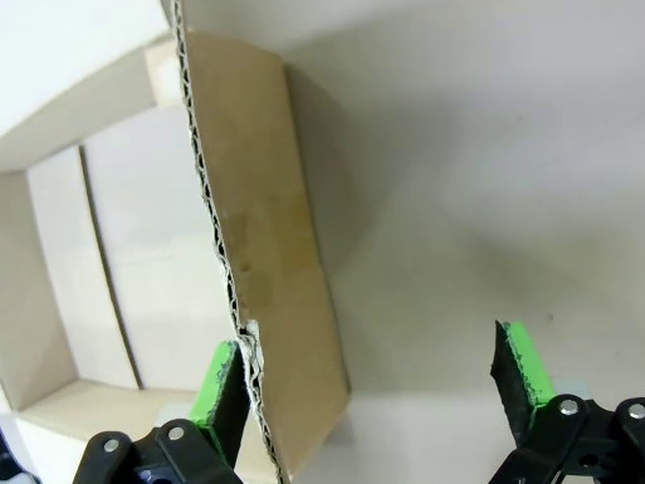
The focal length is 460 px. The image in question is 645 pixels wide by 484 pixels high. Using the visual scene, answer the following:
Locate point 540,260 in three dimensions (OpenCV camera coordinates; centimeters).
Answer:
(12.8, 1.1, 24.9)

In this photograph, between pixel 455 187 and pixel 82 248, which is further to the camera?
pixel 82 248

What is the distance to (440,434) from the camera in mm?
298

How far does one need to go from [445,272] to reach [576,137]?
0.114 meters

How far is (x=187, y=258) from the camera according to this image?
35.5 centimetres

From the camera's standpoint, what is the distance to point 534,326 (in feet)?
0.844

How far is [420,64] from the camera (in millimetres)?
257

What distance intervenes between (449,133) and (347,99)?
0.223 feet

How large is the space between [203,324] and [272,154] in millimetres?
174

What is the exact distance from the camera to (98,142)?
0.378m

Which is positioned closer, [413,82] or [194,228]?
[413,82]

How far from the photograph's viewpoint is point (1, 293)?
15.95 inches

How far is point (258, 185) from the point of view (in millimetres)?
230

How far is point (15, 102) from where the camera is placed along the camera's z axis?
252mm

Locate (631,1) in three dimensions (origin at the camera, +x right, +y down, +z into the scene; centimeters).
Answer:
(17.6, -14.0, 19.5)

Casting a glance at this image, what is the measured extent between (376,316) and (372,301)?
0.035 ft

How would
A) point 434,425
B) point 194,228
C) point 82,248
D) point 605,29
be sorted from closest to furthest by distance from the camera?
1. point 605,29
2. point 434,425
3. point 194,228
4. point 82,248

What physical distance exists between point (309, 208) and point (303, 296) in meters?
0.067

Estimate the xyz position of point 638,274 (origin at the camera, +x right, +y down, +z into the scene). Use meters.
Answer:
(0.185, 0.020, 0.224)

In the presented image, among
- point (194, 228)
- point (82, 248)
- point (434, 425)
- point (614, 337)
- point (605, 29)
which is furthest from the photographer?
point (82, 248)

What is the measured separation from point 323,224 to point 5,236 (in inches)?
14.26

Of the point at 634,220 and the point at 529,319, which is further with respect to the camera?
the point at 529,319

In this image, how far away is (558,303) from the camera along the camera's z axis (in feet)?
0.815
